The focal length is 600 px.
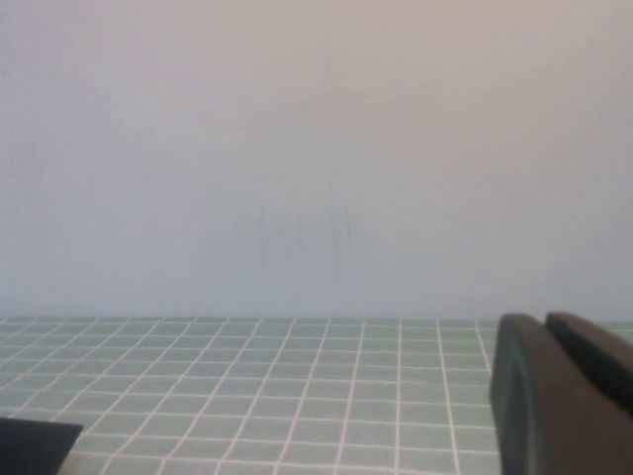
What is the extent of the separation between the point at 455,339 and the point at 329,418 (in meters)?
0.237

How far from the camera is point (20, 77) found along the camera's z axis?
2.567 feet

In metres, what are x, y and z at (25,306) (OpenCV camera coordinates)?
(-0.436, 0.085, 0.913)

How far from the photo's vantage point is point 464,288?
780mm

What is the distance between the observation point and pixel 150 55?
2.438 feet

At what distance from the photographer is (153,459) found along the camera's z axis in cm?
53.7

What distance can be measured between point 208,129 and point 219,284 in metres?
0.216

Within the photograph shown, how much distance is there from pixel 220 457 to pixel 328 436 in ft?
0.329

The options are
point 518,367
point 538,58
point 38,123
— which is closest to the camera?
point 518,367

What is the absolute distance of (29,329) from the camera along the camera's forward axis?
866mm

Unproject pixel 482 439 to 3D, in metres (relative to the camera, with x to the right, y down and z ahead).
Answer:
(0.151, 0.170, 0.543)

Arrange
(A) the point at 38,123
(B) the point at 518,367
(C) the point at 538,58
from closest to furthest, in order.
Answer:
(B) the point at 518,367 → (C) the point at 538,58 → (A) the point at 38,123

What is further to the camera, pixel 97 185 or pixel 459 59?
pixel 97 185

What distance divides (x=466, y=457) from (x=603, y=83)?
0.440 meters

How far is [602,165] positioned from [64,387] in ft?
2.195

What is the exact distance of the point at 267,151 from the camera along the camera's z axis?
0.760 m

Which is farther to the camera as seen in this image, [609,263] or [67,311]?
[67,311]

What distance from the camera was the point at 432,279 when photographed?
784 mm

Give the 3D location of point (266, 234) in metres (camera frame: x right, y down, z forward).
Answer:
(-0.064, -0.022, 0.802)

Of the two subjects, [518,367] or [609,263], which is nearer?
[518,367]

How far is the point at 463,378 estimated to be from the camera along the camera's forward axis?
25.89 inches

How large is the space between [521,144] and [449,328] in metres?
0.250

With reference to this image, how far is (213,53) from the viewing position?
2.390 ft
